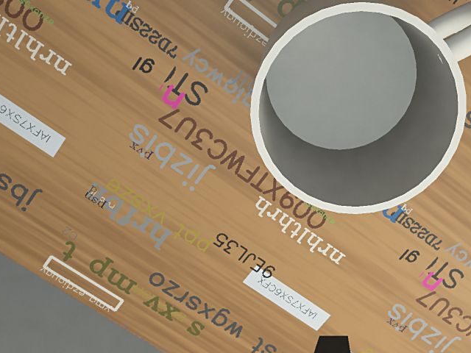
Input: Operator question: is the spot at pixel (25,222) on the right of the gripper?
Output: no
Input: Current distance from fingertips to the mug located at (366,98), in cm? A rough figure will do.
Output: around 19 cm
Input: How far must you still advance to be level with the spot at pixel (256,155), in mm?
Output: around 197 mm
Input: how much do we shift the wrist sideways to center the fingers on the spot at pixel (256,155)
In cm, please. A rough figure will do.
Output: 5 cm to the left
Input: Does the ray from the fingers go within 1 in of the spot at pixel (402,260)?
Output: no
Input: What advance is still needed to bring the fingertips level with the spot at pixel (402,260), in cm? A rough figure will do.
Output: around 20 cm
